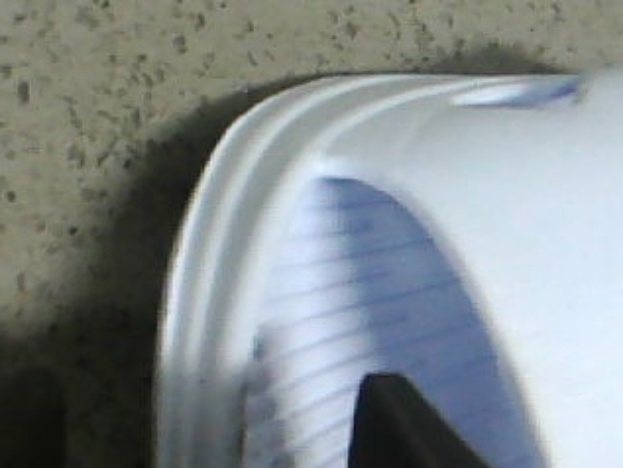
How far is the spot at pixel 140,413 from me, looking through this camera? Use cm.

Maybe 14.7 centimetres.

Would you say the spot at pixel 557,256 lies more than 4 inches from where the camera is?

Yes.

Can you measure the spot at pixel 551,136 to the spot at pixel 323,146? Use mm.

I'd say 40 millimetres.

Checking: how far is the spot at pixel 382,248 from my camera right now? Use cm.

It's about 15.2 centimetres away.

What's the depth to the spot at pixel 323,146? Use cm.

That's 14.8 centimetres.

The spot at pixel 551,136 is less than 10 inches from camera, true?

Yes.

